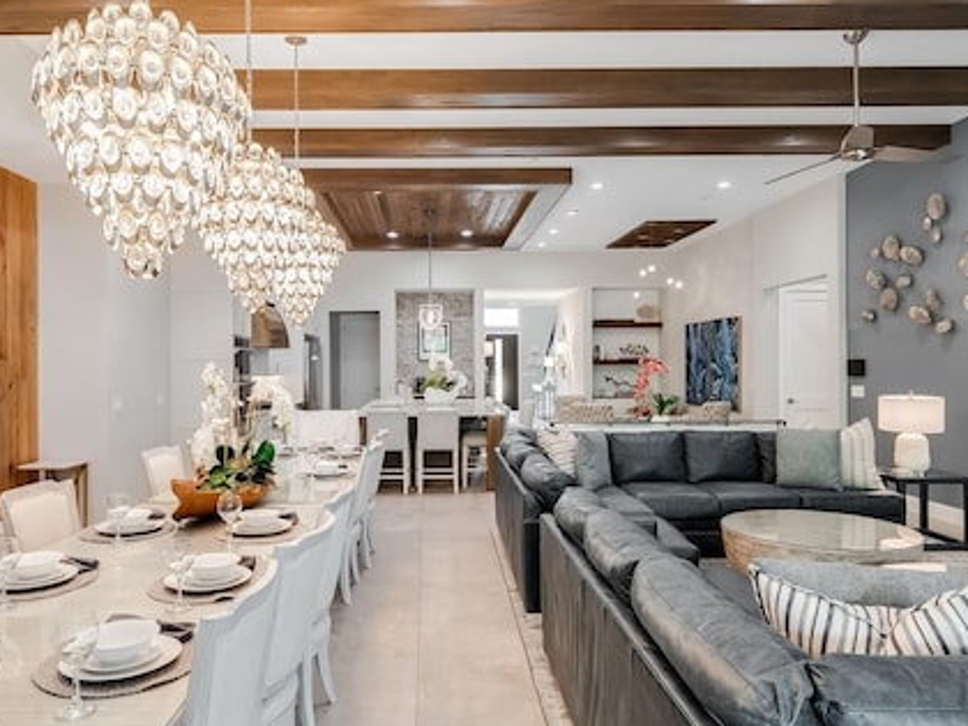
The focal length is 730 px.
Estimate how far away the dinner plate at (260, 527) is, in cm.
282.8
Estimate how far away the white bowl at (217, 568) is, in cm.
222.1
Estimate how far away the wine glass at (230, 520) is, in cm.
263.1
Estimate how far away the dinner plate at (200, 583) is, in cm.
212.0
